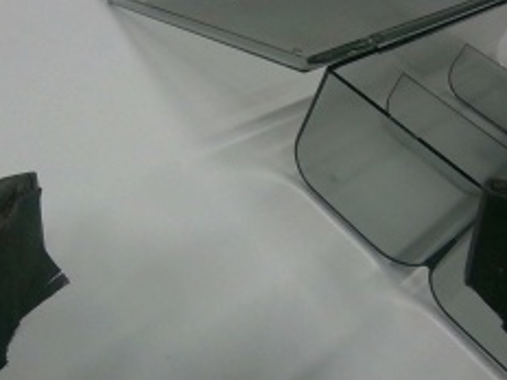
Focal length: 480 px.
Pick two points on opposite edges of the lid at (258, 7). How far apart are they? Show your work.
Real size ≈ 15.7 cm
Edges: (109, 1), (459, 17)
Size in the image = √((459 − 109)² + (17 − 1)²) = 350 px
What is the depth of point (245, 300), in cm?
13.9
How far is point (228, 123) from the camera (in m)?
0.190
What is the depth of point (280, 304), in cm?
14.1
